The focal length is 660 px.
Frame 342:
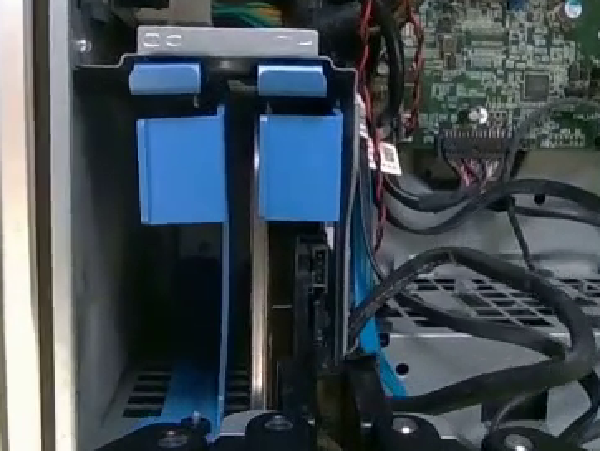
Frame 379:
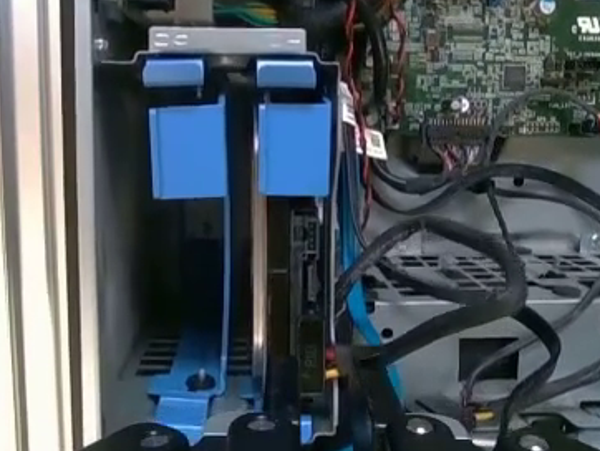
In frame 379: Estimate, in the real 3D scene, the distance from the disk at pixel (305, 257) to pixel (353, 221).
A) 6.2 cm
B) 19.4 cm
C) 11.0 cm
A
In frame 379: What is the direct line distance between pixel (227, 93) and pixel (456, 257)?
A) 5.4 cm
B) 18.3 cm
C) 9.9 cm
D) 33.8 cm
B
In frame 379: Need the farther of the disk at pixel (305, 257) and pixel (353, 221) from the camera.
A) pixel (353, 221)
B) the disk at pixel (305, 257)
A
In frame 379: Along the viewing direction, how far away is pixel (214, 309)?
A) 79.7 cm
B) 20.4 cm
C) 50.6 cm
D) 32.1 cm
D
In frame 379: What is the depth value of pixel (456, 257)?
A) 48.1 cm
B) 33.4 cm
B
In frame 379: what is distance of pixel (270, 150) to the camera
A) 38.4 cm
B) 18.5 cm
B
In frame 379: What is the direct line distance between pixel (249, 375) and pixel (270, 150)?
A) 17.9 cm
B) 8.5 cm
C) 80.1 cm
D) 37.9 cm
B
